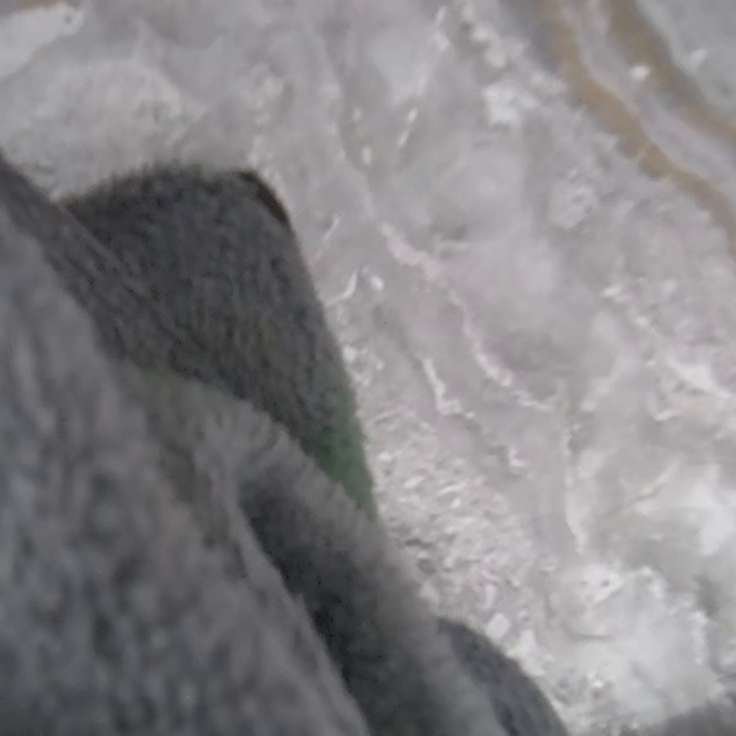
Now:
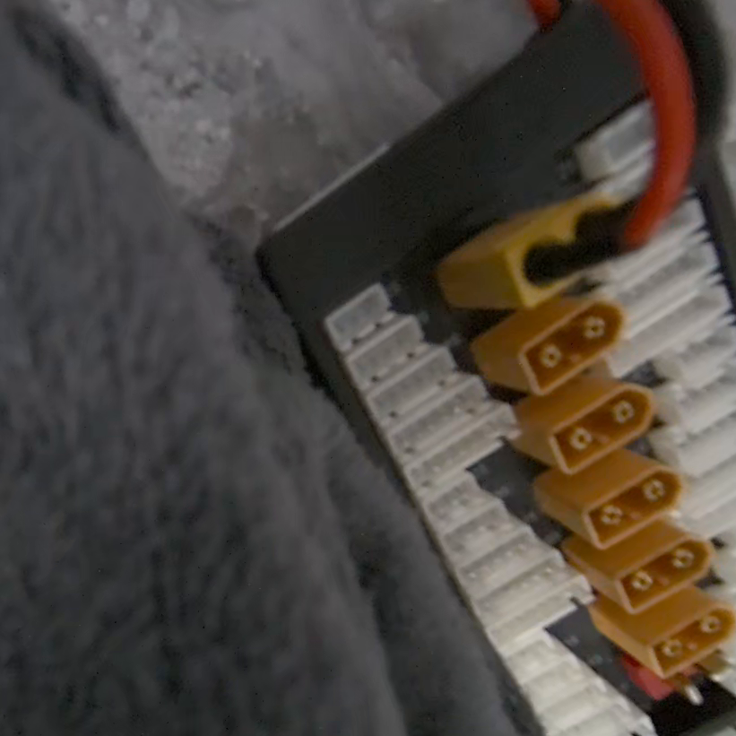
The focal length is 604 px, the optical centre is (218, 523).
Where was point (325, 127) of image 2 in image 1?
out of view
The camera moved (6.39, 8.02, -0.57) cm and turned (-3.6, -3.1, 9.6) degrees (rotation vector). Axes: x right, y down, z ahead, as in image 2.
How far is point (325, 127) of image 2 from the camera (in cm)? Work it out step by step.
Same point in image 1: out of view, so can't triangulate
Depth by eye ≈ 10.6 cm
